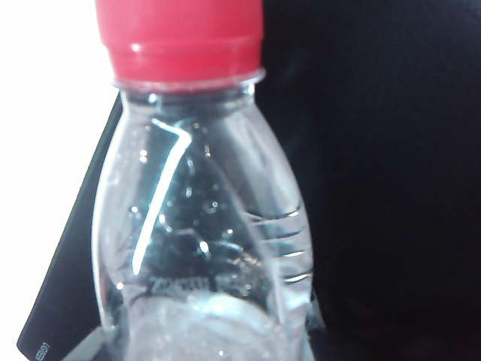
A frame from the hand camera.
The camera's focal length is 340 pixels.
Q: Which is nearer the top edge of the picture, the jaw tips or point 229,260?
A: Point 229,260 is closer to the top edge than the jaw tips.
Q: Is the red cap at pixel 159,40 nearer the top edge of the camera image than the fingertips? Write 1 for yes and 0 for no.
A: 1.
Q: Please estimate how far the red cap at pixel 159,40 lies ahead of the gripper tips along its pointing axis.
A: Depth-wise, along the approach, the red cap at pixel 159,40 lies in front of the fingers by 0.052 m.
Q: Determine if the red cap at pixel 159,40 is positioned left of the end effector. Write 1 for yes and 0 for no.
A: 1
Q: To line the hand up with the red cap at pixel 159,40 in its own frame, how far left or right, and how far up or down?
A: To line the gripper up with the red cap at pixel 159,40 in its own frame, it should move 0.019 m left and 0.062 m up.
